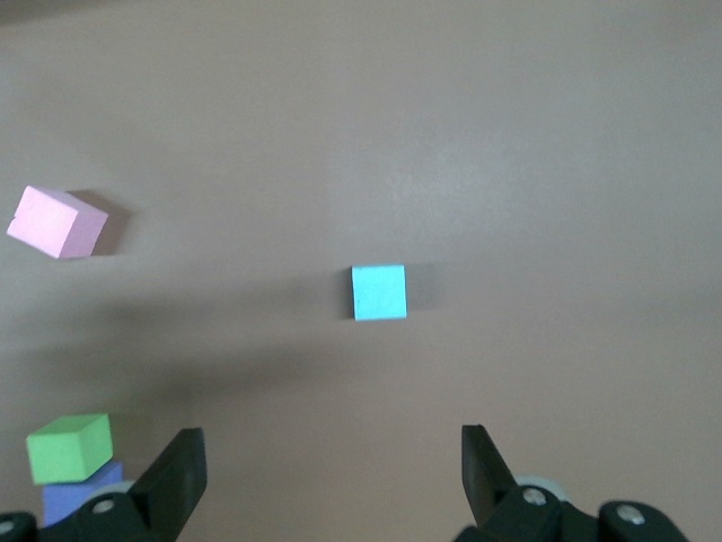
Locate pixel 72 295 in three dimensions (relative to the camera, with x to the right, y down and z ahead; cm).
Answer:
(-37.2, 2.9, 55.4)

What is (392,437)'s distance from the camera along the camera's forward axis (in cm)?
56.7

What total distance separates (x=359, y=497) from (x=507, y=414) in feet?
0.729

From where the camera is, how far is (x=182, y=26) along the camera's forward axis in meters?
0.529

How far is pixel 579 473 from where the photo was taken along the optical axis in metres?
0.570

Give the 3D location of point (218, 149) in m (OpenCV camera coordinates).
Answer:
(-0.180, -0.153, 0.540)

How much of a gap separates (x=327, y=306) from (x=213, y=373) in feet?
0.561

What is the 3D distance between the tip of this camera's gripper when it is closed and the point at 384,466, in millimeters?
452

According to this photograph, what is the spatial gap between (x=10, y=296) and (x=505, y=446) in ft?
2.193

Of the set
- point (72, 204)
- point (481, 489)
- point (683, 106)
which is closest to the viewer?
point (481, 489)

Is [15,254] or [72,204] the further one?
[15,254]

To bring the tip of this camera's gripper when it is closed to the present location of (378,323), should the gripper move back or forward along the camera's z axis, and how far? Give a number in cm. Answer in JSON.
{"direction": "forward", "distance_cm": 39.2}

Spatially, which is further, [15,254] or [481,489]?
[15,254]

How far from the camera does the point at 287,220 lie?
54.7cm

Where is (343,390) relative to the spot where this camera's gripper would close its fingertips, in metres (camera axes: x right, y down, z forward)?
(-0.015, 0.091, 0.398)

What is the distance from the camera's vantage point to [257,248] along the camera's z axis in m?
0.549

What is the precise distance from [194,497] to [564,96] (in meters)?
0.576

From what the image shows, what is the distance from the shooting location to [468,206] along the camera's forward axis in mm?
545

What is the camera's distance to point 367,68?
0.533 meters

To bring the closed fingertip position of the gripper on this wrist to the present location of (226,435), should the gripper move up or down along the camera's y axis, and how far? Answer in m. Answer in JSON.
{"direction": "down", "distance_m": 0.152}

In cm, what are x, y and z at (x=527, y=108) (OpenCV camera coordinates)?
(20.2, -20.2, 53.6)

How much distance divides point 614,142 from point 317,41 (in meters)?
0.388

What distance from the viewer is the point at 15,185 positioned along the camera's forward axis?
0.544m

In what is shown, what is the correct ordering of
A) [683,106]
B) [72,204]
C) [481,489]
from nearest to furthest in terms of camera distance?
1. [481,489]
2. [72,204]
3. [683,106]

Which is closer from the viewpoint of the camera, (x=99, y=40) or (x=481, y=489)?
(x=481, y=489)

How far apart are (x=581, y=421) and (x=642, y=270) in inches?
8.26

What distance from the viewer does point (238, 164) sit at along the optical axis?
0.542m
